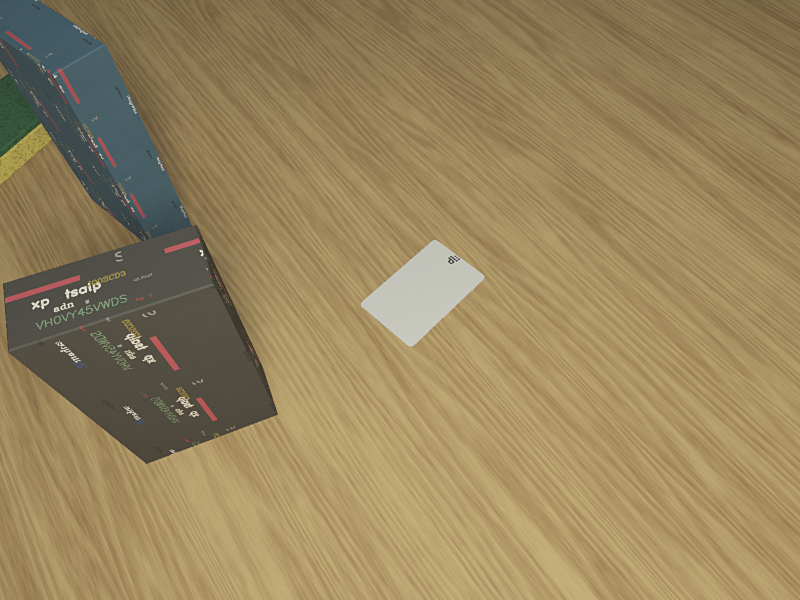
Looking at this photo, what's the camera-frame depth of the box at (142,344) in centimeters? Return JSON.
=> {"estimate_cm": 29.3}
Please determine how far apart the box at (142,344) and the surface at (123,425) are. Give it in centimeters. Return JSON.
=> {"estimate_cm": 8.2}
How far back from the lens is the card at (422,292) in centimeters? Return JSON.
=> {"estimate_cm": 46.8}
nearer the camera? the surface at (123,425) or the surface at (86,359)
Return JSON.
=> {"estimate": "surface at (86,359)"}
